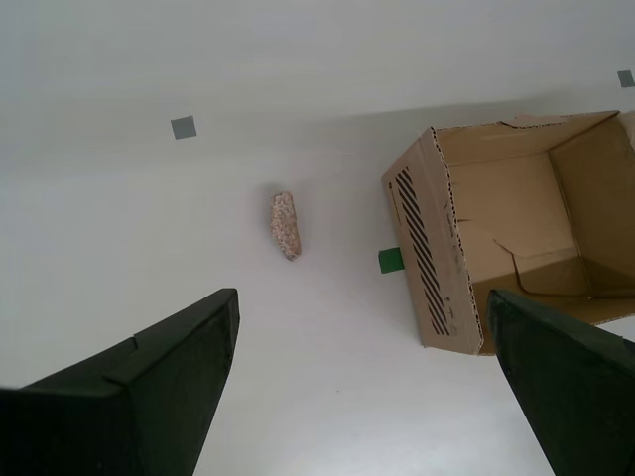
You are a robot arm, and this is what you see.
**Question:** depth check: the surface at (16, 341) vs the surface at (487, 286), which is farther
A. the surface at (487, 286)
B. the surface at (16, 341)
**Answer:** A.

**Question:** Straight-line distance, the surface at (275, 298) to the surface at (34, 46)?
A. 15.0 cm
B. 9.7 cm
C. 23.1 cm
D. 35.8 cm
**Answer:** D.

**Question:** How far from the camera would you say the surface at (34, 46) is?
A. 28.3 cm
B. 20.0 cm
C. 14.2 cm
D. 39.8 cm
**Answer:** D.

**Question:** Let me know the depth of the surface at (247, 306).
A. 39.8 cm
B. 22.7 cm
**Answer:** A.

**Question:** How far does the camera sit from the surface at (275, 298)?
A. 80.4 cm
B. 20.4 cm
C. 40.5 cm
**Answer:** C.

